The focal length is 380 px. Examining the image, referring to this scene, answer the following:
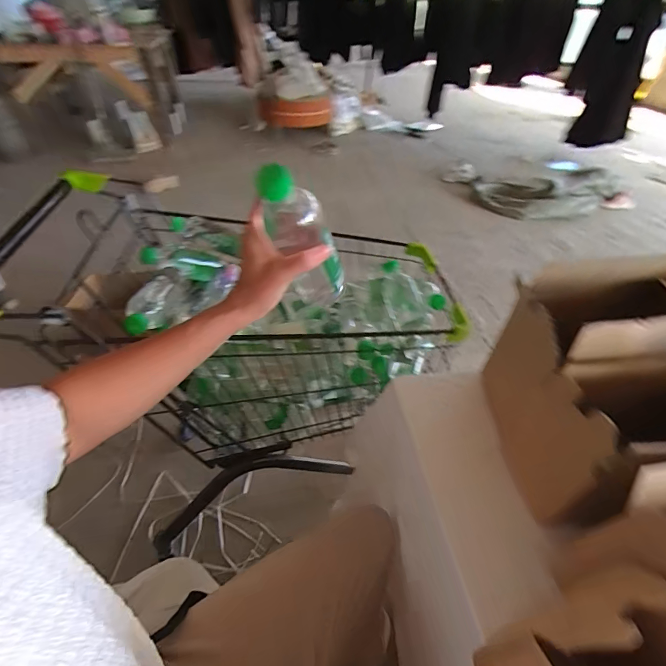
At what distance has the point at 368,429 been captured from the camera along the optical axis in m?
0.810

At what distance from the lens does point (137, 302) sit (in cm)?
68.2

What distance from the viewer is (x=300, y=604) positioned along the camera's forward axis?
0.579 m

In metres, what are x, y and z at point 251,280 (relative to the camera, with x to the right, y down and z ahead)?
(-0.090, -0.058, 0.418)

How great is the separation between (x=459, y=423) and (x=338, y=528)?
267 millimetres

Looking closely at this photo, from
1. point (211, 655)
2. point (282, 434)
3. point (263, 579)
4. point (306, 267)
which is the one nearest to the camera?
point (306, 267)

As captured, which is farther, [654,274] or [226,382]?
[226,382]

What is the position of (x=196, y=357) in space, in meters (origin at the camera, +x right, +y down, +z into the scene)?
(-0.158, 0.029, 0.439)

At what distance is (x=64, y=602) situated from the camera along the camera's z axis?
25.9 centimetres

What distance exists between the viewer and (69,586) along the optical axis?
0.888 ft

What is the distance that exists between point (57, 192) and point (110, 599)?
70.4cm

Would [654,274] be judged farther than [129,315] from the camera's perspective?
No

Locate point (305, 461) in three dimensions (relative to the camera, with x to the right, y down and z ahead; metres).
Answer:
(-0.064, 0.298, 0.879)

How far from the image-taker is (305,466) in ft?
2.943

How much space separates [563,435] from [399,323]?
0.361 metres

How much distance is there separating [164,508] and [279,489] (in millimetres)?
353

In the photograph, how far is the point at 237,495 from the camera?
1166 mm

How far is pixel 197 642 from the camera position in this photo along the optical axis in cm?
47.6

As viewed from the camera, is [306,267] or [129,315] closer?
[306,267]

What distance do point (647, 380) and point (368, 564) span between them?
0.469 m

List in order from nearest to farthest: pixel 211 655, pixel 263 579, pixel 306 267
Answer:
pixel 306 267 < pixel 211 655 < pixel 263 579

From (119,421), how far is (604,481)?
493mm

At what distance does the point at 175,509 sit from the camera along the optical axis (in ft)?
3.782
